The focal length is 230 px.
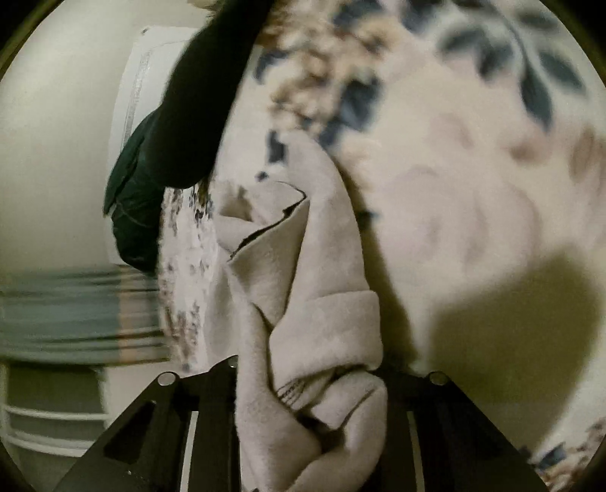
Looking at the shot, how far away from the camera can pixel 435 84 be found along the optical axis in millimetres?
61

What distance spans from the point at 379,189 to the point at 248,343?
86 mm

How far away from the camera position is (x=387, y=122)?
86 millimetres

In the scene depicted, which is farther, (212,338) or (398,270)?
(212,338)

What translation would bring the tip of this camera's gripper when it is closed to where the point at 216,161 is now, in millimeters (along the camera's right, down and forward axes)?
(-112, -162, 140)

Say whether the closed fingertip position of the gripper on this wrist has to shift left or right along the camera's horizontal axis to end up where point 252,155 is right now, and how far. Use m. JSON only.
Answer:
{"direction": "left", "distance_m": 0.044}

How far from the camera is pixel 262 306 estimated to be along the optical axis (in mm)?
96

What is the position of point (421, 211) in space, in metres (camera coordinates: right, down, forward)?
(0.047, -0.018, 0.082)

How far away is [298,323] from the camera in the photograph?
8.1 cm

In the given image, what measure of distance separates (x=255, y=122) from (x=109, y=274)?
2074 millimetres

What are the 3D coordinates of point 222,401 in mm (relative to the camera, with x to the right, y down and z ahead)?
(-26, 47, 62)

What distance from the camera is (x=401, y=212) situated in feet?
0.294

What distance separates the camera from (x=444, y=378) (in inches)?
2.66

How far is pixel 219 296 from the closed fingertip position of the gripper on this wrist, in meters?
0.064

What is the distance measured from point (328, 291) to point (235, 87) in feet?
0.872

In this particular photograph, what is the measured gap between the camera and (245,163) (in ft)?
0.647

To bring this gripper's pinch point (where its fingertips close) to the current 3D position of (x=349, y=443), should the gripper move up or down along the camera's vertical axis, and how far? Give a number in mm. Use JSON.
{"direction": "down", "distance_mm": 19}

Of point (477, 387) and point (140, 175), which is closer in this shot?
point (477, 387)

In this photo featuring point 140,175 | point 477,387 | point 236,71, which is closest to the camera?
point 477,387

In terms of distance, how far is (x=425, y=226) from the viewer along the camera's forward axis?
81 mm

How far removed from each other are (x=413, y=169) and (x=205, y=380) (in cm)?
11.6

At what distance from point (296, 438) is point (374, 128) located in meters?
0.127

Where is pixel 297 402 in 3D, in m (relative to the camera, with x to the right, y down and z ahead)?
(-0.002, 0.049, 0.067)

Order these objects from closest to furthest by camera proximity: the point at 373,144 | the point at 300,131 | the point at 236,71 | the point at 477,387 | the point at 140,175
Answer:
the point at 477,387, the point at 373,144, the point at 300,131, the point at 236,71, the point at 140,175

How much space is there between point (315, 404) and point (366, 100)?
133mm

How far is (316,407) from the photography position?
6.8 centimetres

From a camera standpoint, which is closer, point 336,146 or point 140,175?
point 336,146
